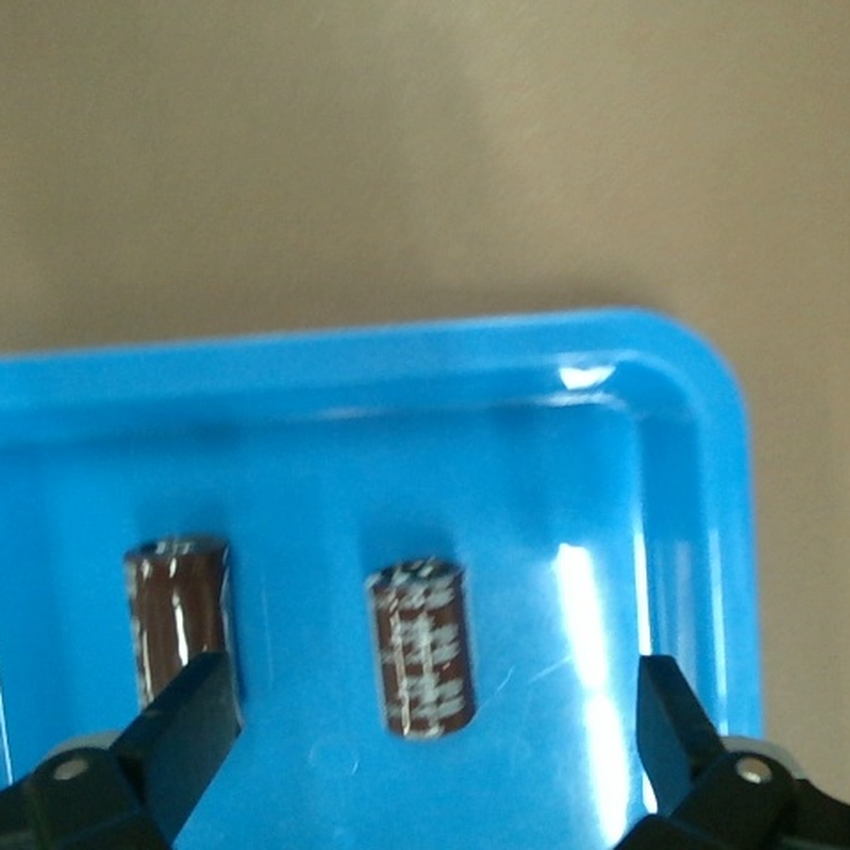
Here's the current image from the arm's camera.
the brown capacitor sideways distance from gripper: Left: 0.6 cm.
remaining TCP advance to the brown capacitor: 3.5 cm.
